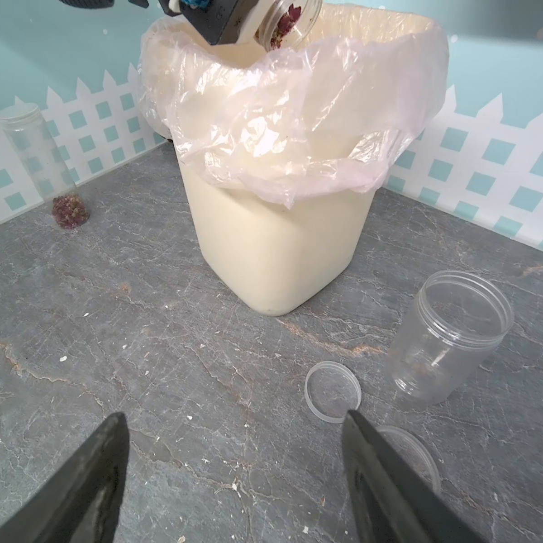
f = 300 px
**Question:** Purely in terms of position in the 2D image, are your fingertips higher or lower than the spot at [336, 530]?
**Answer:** The fingertips are higher in the 2D image.

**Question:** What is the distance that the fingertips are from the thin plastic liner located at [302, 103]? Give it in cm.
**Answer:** About 16.2 centimeters from the thin plastic liner located at [302, 103].

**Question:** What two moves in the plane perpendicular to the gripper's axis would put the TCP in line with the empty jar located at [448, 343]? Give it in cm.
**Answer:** Aligning the claw with the empty jar located at [448, 343] in the gripper frame takes 16.3 centimeters to the right and 6.9 centimeters down.

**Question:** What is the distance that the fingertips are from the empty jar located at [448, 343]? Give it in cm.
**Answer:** About 21.6 centimeters from the empty jar located at [448, 343].

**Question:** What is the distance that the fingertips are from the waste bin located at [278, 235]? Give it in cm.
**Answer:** About 20.2 centimeters from the waste bin located at [278, 235].

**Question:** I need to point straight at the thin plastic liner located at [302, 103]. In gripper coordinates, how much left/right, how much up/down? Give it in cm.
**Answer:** Aligning the claw with the thin plastic liner located at [302, 103] in the gripper's own frame takes 3.6 centimeters to the right and 8.7 centimeters up.

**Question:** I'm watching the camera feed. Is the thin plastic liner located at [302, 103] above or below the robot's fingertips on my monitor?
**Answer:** The thin plastic liner located at [302, 103] appears above the robot's fingertips in the picture.

